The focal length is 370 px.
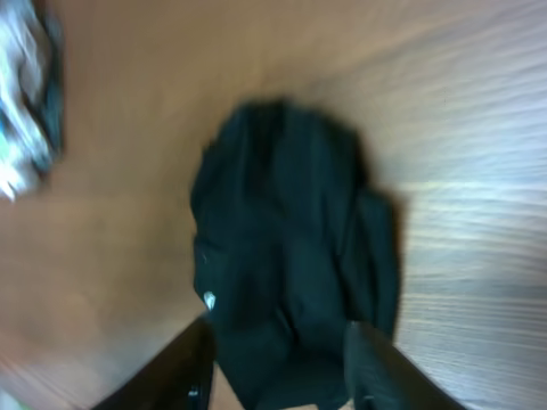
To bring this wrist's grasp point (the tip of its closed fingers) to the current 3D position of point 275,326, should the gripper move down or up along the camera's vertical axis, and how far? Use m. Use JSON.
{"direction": "down", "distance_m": 0.070}

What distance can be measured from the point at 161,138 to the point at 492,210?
15.32 inches

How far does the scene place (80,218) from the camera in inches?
24.24

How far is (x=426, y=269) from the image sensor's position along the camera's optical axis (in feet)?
0.966

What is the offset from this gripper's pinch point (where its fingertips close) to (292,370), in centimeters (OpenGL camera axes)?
(1.5, -10.5, -21.6)

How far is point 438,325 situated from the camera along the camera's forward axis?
0.290 m

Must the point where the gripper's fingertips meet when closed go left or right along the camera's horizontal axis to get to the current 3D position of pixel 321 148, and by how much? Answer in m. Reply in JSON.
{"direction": "right", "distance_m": 0.036}

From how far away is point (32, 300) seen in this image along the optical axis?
73.5 cm

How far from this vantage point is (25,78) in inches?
22.69

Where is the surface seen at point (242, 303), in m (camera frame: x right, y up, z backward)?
(-0.027, -0.084, -0.317)

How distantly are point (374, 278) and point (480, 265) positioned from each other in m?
0.078

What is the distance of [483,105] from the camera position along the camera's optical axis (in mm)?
268

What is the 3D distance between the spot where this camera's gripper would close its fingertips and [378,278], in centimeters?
22.0

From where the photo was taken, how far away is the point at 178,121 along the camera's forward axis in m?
0.466

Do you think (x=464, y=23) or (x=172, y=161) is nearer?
(x=464, y=23)

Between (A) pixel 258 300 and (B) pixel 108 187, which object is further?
(B) pixel 108 187

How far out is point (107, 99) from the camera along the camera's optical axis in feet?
1.833

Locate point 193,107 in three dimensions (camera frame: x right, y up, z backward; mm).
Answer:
(-97, 118, -450)

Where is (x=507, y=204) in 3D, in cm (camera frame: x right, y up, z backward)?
(16.8, 0.0, -26.0)

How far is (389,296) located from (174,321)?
296 mm

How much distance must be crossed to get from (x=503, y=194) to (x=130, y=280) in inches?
18.70

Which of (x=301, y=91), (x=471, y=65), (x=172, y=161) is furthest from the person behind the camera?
(x=172, y=161)

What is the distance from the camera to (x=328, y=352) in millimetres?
304

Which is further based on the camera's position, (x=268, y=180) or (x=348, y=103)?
(x=348, y=103)

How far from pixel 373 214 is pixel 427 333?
4.16 inches

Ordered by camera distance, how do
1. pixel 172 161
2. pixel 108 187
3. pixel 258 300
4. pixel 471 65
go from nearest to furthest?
pixel 471 65
pixel 258 300
pixel 172 161
pixel 108 187

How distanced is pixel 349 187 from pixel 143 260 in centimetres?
34.3
